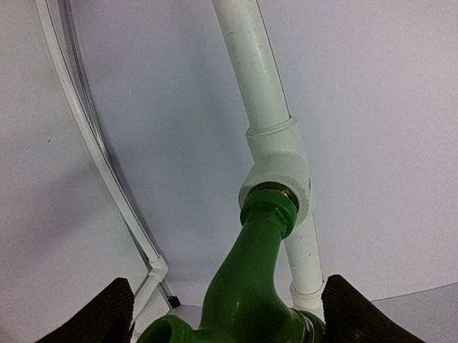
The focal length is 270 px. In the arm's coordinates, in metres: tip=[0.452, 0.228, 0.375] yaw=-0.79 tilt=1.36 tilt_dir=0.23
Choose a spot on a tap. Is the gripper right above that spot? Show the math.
Tap: at (246, 281)
Spot straight below the gripper: (234, 290)
Error right in the image ≈ -0.006 m (measured parallel to the ground, though from here the point appears right of the landing spot)
Error up in the image ≈ 0.004 m
Image right, in the arm's axes = (cos(yaw), sin(yaw)) = (cos(-0.79), sin(-0.79)) = (0.704, -0.710)
Image up, in the arm's axes = (-sin(yaw), cos(yaw)) = (0.710, 0.704)
Move = error right × image right + error up × image up = -0.006 × (0.704, -0.710) + 0.004 × (0.710, 0.704) = (-0.001, 0.007) m
Goal = tip + move = (0.452, 0.228) + (-0.001, 0.007) = (0.451, 0.235) m
Distance to move = √((-0.001)² + 0.007²) = 0.007 m
Lined up (within 0.02 m)? 0.007 < 0.02, so yes
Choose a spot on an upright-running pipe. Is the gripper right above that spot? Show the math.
Upright-running pipe: at (250, 53)
Spot straight below the gripper: (234, 290)
Error right in the image ≈ -0.008 m (measured parallel to the ground, though from here the point appears right of the landing spot)
Error up in the image ≈ 0.116 m
Image right, in the arm's axes = (cos(yaw), sin(yaw)) = (cos(-0.79), sin(-0.79)) = (0.704, -0.710)
Image up, in the arm's axes = (-sin(yaw), cos(yaw)) = (0.710, 0.704)
Move = error right × image right + error up × image up = -0.008 × (0.704, -0.710) + 0.116 × (0.710, 0.704) = (0.077, 0.087) m
Goal = tip + move = (0.452, 0.228) + (0.077, 0.087) = (0.529, 0.315) m
Distance to move = √(0.077² + 0.087²) = 0.116 m
Lined up (within 0.02 m)? 0.116 ≥ 0.02, so no
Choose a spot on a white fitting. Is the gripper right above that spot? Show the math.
White fitting: at (280, 166)
Spot straight below the gripper: (234, 290)
Error right in the image ≈ 0.031 m
Error up in the image ≈ 0.065 m
Image right, in the arm's axes = (cos(yaw), sin(yaw)) = (cos(-0.79), sin(-0.79)) = (0.704, -0.710)
Image up, in the arm's axes = (-sin(yaw), cos(yaw)) = (0.710, 0.704)
Move = error right × image right + error up × image up = 0.031 × (0.704, -0.710) + 0.065 × (0.710, 0.704) = (0.068, 0.024) m
Goal = tip + move = (0.452, 0.228) + (0.068, 0.024) = (0.520, 0.252) m
Distance to move = √(0.068² + 0.024²) = 0.072 m
Lined up (within 0.02 m)? 0.072 ≥ 0.02, so no
